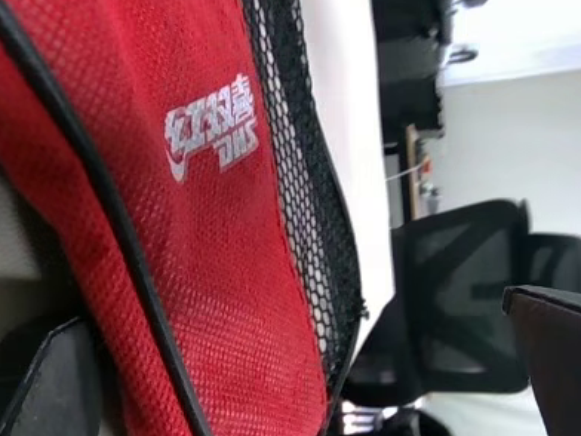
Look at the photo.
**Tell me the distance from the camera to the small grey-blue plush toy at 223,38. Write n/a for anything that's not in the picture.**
n/a

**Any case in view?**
yep

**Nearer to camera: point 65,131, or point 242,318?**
point 65,131

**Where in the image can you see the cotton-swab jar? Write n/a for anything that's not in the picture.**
n/a

